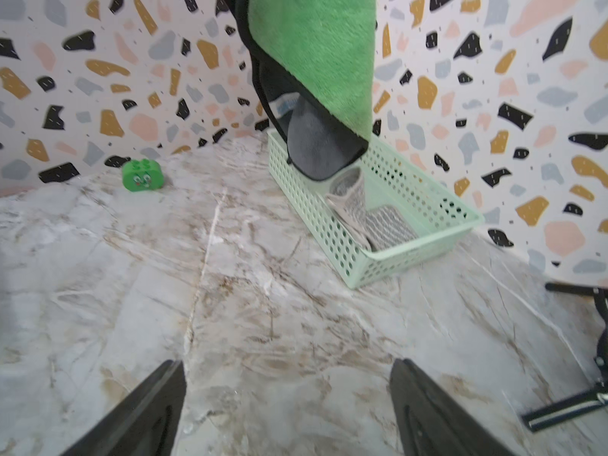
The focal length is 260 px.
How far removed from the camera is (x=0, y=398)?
212 millimetres

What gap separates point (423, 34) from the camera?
1.658 feet

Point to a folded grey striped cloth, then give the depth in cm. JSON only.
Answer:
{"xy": [383, 225], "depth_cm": 46.6}

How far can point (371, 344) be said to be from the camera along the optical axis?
1.067ft

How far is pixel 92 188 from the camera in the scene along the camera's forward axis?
1.358 feet

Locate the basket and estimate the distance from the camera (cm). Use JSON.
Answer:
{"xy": [423, 198], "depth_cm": 50.8}

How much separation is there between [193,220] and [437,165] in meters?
0.514

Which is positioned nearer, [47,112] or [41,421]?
[41,421]

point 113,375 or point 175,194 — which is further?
point 175,194

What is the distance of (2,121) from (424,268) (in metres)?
0.712

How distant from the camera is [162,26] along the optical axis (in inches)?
18.25

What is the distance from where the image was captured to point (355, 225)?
350 millimetres

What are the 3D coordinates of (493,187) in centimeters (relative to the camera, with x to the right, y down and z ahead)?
(37.0, -7.5, 52.3)

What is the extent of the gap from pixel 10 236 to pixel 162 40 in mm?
400

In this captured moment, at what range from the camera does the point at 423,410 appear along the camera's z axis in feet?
0.261

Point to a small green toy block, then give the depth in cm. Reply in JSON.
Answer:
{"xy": [143, 176], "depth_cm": 41.8}

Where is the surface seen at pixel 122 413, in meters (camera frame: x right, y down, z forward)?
(-0.048, 0.046, 0.065)

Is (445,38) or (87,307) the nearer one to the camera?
(87,307)

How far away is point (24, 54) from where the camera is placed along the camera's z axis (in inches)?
13.97

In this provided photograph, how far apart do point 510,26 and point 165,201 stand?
2.060 ft

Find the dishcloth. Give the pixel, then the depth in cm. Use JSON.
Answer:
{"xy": [321, 59], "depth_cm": 21.4}
